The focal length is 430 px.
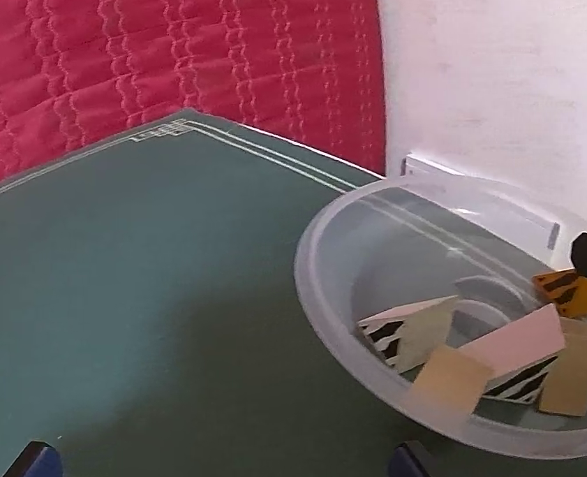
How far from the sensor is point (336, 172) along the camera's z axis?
40.5cm

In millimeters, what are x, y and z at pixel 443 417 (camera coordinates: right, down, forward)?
(58, 63, 143)

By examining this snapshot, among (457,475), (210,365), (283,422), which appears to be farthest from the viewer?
(210,365)

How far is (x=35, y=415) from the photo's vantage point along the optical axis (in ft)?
0.592

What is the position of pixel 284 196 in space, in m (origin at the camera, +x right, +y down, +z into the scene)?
(-0.007, -0.036, 0.367)

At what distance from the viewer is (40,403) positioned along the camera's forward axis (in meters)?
0.188

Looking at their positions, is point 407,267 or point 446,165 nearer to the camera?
point 407,267

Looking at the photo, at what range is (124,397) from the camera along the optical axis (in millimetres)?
193

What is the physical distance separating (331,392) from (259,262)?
0.115 metres

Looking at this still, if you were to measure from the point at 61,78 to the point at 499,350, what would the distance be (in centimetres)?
61.1

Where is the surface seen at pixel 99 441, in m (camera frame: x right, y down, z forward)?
(-0.090, 0.093, 0.170)

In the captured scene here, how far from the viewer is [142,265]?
0.291m

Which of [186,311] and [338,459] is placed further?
[186,311]

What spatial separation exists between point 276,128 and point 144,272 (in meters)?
0.559

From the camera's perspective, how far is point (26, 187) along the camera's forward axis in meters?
0.452

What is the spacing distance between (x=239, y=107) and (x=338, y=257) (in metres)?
0.542

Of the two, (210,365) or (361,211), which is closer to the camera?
(210,365)

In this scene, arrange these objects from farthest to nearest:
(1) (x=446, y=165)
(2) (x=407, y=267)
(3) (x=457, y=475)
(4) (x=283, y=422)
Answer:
(1) (x=446, y=165), (2) (x=407, y=267), (4) (x=283, y=422), (3) (x=457, y=475)

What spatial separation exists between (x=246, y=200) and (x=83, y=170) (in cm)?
23.8

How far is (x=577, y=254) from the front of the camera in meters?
0.162

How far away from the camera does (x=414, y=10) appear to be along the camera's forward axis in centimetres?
81.6

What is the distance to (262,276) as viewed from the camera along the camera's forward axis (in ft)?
0.893
